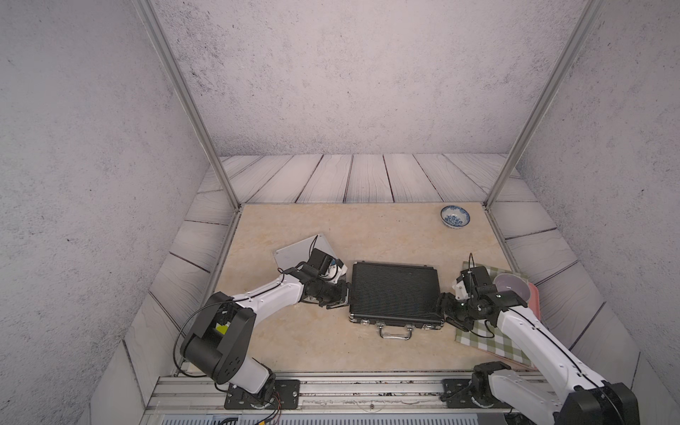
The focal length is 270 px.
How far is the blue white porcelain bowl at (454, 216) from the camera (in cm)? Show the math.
Real span: about 12.0 cm
Edges: (441, 210), (467, 223)
Span in the image = sqrt((467 - 441)^2 + (223 - 210)^2) = 29 px
Distance from the camera = focal length * real span / span in the image = 270 * 12.0 / 29 = 111.7 cm
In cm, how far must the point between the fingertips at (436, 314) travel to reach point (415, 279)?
13.4
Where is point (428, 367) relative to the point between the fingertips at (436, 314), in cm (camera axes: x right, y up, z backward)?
-3.5, -14.6, 3.4
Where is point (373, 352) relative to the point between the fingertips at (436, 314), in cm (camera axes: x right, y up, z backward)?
-19.5, -11.5, 0.4
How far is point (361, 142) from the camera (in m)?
1.04
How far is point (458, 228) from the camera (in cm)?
110.4
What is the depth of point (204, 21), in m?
0.74
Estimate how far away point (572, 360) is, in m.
0.45
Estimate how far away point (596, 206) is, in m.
0.73
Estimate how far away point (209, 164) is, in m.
1.06
